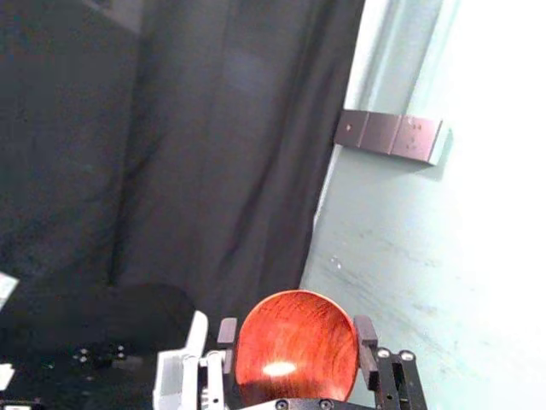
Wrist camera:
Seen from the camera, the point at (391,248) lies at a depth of 0.740 meters.
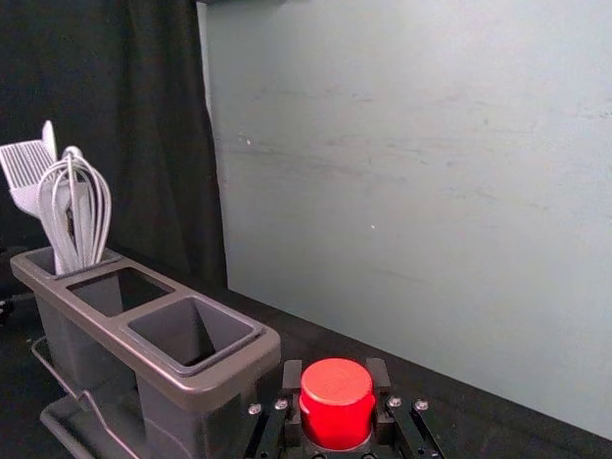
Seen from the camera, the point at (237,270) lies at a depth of 1.038 meters.
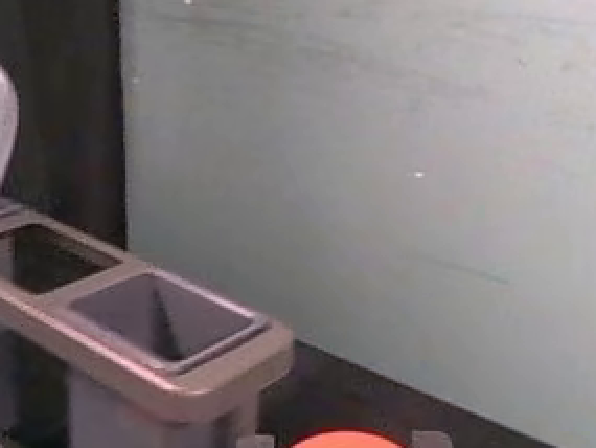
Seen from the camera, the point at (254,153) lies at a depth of 0.976 meters.
